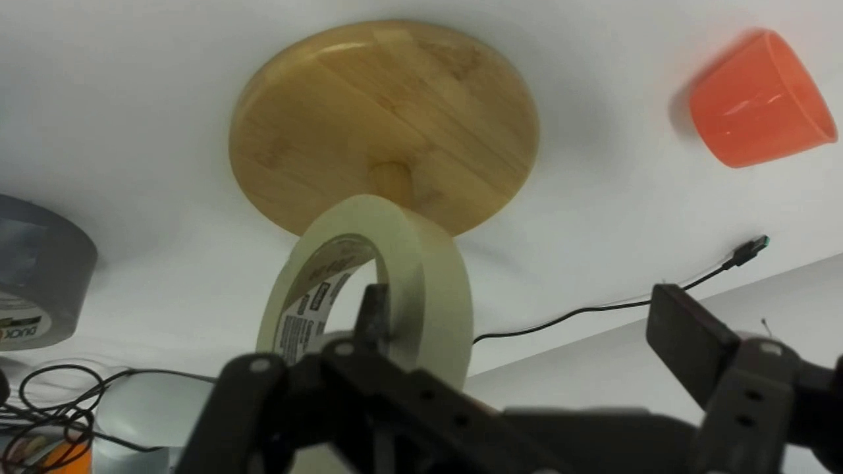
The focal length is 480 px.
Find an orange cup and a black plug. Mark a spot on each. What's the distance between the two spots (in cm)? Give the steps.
Orange cup: at (758, 106), depth ≈ 22.2 cm
Black plug: at (743, 253), depth ≈ 42.9 cm
Offset across the image ≈ 15.1 cm
Depth offset = 42.9 - 22.2 = 20.7 cm
Distance = sqrt(offset across the image^2 + depth offset^2) = sqrt(15.1^2 + 20.7^2) = 25.6 cm
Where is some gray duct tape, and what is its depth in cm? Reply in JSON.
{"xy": [66, 269], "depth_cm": 27.2}
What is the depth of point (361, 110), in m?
0.220
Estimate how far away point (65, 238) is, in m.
0.275
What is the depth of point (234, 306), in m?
0.404
